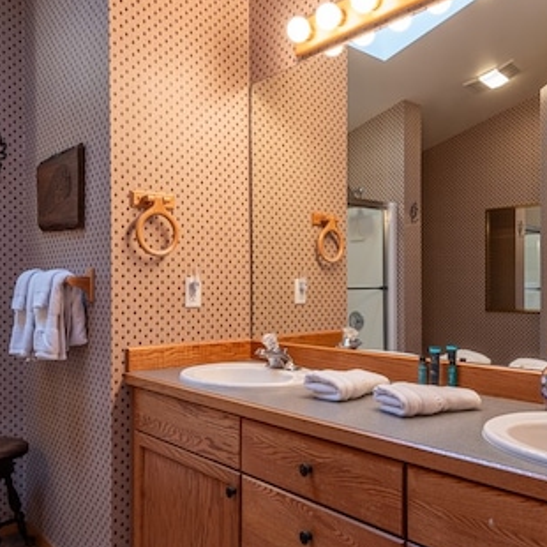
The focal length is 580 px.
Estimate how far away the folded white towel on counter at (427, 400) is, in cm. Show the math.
Opposite edges: (373, 399), (481, 399)
Real size: about 24.9 cm
Apparent size = 481 - 373 = 108 px
Distance from the camera = focal length * real size / apparent size = 580 * 24.9 / 108 = 133.7 cm
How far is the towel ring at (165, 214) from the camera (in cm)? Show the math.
Opposite edges: (156, 192), (156, 257)
Real size: about 22.8 cm
Apparent size = 257 - 192 = 65 px
Distance from the camera = focal length * real size / apparent size = 580 * 22.8 / 65 = 203.4 cm
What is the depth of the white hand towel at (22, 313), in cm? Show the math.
Opposite edges: (28, 269), (19, 358)
Real size: about 34.0 cm
Apparent size = sqrt((28 - 19)^2 + (358 - 269)^2) = 89 px
Distance from the camera = focal length * real size / apparent size = 580 * 34.0 / 89 = 221.6 cm
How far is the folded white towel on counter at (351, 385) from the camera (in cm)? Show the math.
Opposite edges: (303, 385), (389, 382)
Real size: about 22.4 cm
Apparent size = sqrt((389 - 303)^2 + (385 - 382)^2) = 86 px
Distance from the camera = focal length * real size / apparent size = 580 * 22.4 / 86 = 151.1 cm
